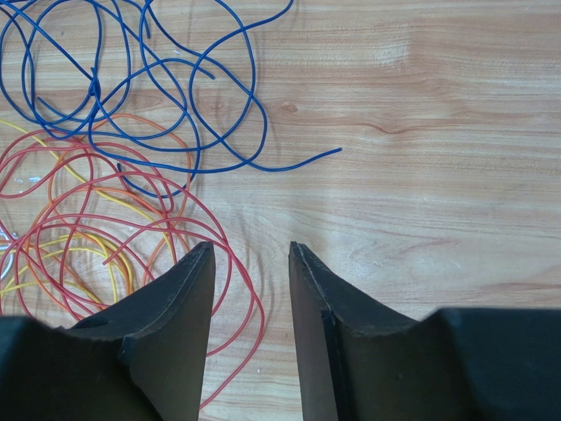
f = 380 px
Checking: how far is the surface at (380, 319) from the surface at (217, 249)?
6.5 inches
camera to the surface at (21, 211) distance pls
9.5 inches
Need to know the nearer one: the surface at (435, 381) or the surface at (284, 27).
the surface at (435, 381)
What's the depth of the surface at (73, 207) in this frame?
9.4 inches
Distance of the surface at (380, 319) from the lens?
2.9 inches
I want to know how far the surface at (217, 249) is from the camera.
9.0 inches
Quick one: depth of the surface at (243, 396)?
8.9 inches
